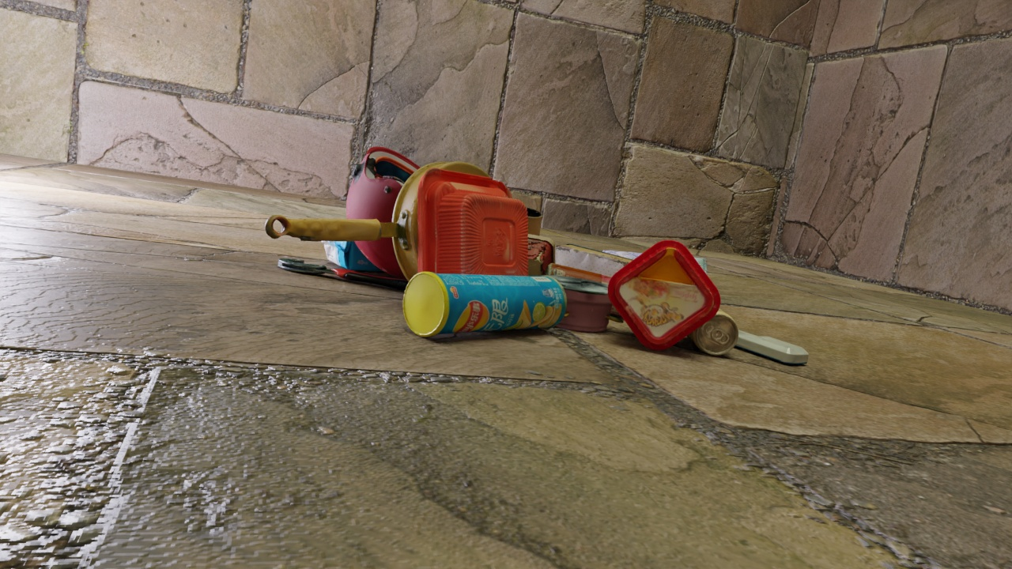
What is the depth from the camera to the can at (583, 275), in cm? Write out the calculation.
Opposite edges: (547, 270), (618, 314)
Real size parallel to the image plane ≈ 13.1 cm
Apparent size = sqrt((618 - 547)^2 + (314 - 270)^2) = 84 px
Focal length ≈ 730 px
Depth = focal length * real size / apparent size = 730 * 13.1 / 84 = 113.8 cm
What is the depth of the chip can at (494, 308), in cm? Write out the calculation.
Opposite edges: (402, 304), (566, 304)
Real size parallel to the image plane ≈ 19.5 cm
Apparent size = 566 - 402 = 164 px
Depth = focal length * real size / apparent size = 730 * 19.5 / 164 = 86.8 cm
